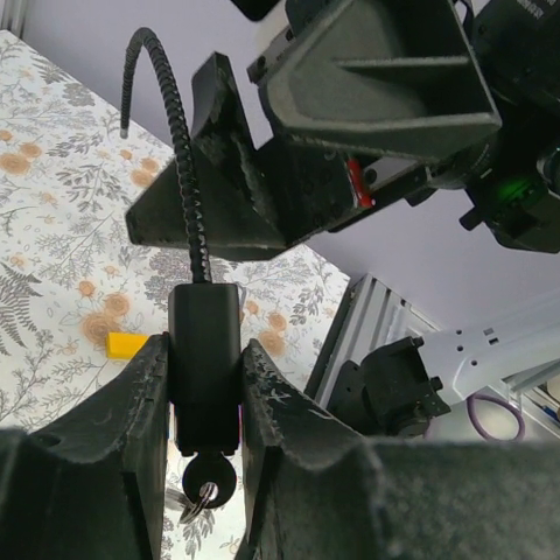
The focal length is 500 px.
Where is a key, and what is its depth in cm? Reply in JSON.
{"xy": [205, 476], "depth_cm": 11.8}
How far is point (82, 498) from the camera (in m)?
0.051
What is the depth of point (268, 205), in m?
0.219
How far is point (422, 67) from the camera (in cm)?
14.9
